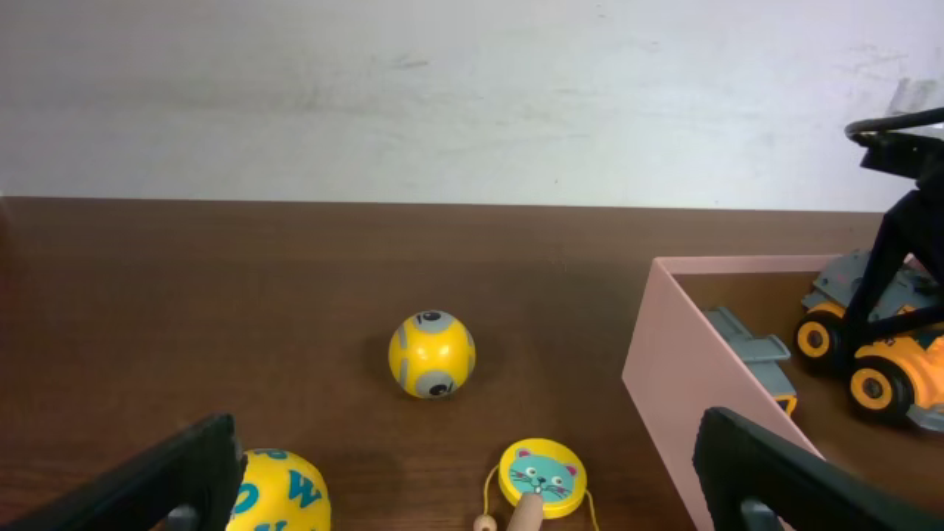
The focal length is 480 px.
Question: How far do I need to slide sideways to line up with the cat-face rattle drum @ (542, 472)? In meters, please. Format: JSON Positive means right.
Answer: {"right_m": 0.040}

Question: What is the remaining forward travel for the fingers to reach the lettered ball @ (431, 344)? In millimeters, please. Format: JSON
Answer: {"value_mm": 182}

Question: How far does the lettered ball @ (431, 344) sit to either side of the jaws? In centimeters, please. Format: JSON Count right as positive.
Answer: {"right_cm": -2.6}

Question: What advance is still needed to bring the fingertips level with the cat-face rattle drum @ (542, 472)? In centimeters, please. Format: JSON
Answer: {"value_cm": 12.3}

